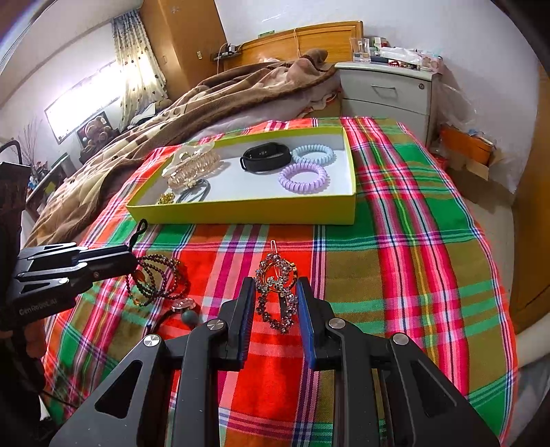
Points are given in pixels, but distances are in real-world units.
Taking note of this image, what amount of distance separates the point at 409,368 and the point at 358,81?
924 mm

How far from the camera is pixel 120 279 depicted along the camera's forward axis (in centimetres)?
19.4

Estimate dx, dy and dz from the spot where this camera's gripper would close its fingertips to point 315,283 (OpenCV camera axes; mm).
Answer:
(29, 2, 21)

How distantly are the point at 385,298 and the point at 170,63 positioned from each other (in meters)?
2.486

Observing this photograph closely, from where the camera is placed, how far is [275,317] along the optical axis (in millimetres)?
126

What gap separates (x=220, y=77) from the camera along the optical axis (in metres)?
1.159

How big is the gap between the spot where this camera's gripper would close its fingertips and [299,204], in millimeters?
74

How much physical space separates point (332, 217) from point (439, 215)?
0.367 feet

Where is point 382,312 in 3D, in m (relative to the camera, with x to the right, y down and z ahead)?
(0.074, 0.055, 0.123)

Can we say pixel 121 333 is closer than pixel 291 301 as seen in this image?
No

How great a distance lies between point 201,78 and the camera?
1557 mm

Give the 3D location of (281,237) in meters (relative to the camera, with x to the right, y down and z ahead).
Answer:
(0.007, 0.006, 0.186)

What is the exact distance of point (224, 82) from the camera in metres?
1.133

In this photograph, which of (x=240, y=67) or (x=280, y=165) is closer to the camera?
(x=280, y=165)

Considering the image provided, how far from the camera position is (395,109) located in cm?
61.8

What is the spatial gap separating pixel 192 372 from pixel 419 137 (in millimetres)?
912

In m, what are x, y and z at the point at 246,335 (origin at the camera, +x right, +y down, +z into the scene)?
(-0.011, 0.044, 0.082)

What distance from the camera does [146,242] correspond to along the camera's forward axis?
224 millimetres

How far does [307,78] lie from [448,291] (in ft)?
2.868

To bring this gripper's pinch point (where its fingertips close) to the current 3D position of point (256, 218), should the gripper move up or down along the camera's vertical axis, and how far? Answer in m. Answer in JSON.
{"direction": "up", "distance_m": 0.048}

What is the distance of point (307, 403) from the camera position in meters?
0.095

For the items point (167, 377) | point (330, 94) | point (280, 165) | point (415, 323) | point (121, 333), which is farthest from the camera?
point (330, 94)

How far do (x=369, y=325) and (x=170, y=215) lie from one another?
22.1 centimetres

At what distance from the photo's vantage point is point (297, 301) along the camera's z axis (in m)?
0.117

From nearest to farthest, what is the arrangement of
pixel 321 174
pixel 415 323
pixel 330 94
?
pixel 415 323, pixel 321 174, pixel 330 94

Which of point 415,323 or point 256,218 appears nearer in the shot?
point 415,323

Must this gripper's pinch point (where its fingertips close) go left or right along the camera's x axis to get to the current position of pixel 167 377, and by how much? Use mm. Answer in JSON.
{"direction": "left", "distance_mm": 41}
